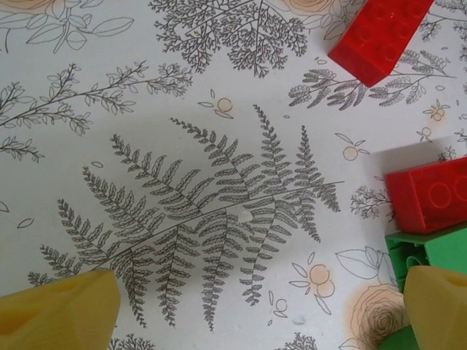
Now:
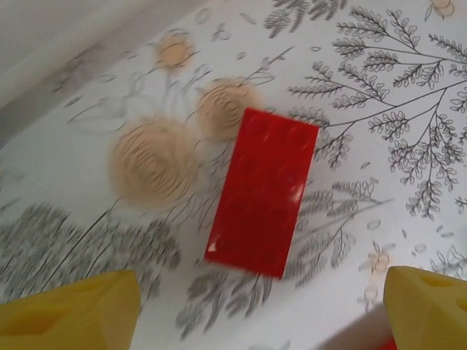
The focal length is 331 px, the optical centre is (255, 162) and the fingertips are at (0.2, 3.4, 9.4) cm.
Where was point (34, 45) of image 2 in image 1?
out of view
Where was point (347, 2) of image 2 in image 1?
out of view
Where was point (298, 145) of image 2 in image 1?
out of view
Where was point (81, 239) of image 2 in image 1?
[237, 6]
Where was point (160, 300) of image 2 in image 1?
[283, 73]
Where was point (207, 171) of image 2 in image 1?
[341, 3]
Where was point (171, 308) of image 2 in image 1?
[289, 82]
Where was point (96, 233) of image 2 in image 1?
[249, 7]
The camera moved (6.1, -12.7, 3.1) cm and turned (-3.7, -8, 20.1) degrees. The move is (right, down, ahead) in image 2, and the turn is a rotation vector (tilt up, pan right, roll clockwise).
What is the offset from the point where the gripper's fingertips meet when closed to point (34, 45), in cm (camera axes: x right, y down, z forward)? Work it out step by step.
Match in image 1: out of view, so can't triangulate
Depth ≈ 11.5 cm
Right of the camera = (x − centre x) × depth / focal length = (34 − 255) × 11.5 / 331 = -7.7 cm
Down from the camera = (y − centre y) × depth / focal length = (45 − 162) × 11.5 / 331 = -4.1 cm
Offset = (right, down, depth) − fingertips = (-7.7, -4.1, 11.5) − (0.2, 3.4, 9.4) = (-7.9, -7.5, 2.1) cm
Between the fingers? no
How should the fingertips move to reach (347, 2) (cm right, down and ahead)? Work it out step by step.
Match in image 1: out of view, so can't triangulate
Depth ≈ 16.2 cm
Right of the camera = (x − centre x) × depth / focal length = (347 − 255) × 16.2 / 331 = 4.5 cm
Down from the camera = (y − centre y) × depth / focal length = (2 − 162) × 16.2 / 331 = -7.8 cm
Offset = (right, down, depth) − fingertips = (4.5, -7.8, 16.2) − (0.2, 3.4, 9.4) = (4.3, -11.2, 6.8) cm
Between the fingers? no
